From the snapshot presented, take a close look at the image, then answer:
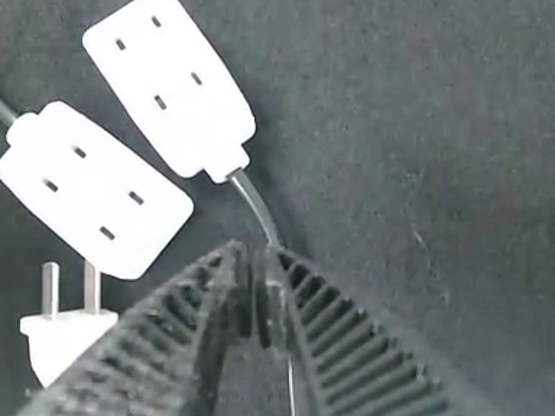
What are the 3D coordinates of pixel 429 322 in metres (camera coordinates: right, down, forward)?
(0.042, 0.031, 0.181)

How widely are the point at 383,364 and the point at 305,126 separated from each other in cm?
10.6

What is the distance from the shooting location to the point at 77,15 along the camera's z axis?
0.205 m

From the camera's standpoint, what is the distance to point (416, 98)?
19.0 centimetres

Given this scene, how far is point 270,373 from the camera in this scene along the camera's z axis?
0.183 metres

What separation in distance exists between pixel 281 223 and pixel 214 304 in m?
0.075

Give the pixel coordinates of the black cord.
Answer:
(256, 207)

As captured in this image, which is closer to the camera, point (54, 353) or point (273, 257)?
point (273, 257)

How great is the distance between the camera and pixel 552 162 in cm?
18.3

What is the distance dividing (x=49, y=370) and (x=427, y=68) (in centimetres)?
13.5

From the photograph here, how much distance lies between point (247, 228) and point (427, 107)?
0.207ft

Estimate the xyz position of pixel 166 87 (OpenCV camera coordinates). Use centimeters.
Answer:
(-3.0, -3.3, 17.9)

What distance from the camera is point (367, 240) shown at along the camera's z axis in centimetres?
18.6

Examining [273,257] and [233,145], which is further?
[233,145]

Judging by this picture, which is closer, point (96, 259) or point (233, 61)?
point (96, 259)

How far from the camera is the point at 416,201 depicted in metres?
0.185

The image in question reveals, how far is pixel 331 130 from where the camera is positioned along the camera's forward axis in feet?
0.627

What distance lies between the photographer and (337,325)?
10.7 centimetres
